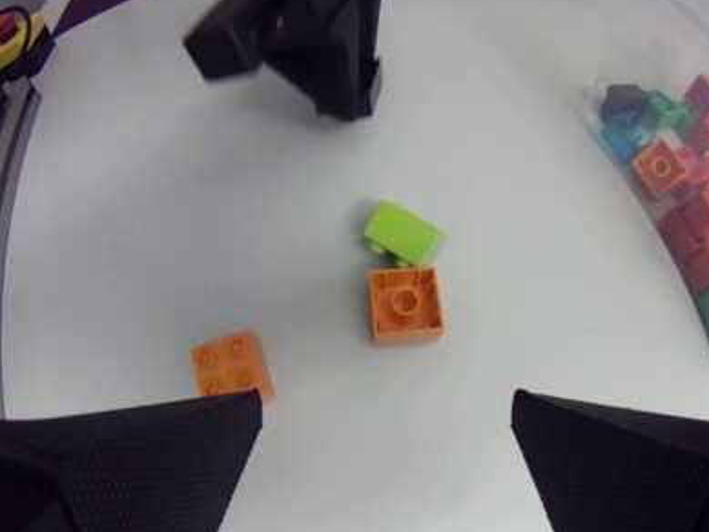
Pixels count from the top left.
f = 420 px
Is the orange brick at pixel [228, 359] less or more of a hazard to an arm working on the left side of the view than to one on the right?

more

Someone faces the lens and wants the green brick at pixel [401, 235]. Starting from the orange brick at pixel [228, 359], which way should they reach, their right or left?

left

